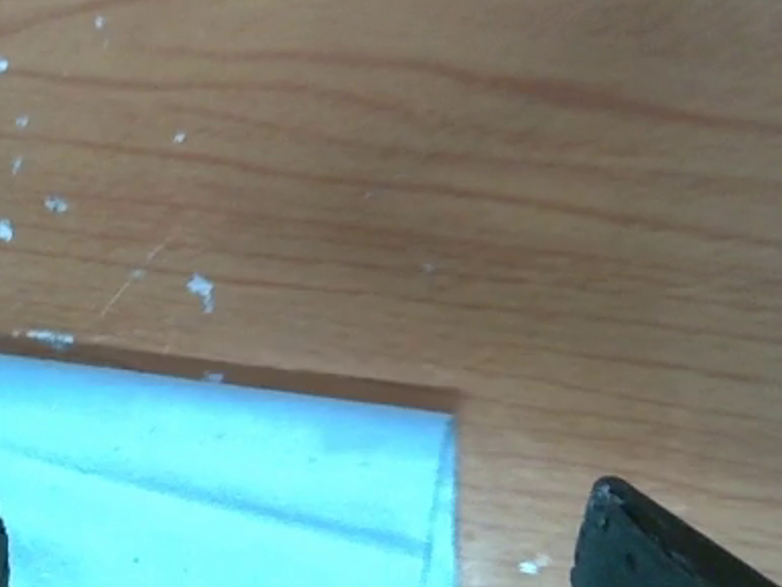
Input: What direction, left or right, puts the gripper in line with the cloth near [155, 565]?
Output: left
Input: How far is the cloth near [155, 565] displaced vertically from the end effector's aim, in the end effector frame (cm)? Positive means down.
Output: 5.4
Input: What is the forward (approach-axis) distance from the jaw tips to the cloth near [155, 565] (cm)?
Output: 3.6
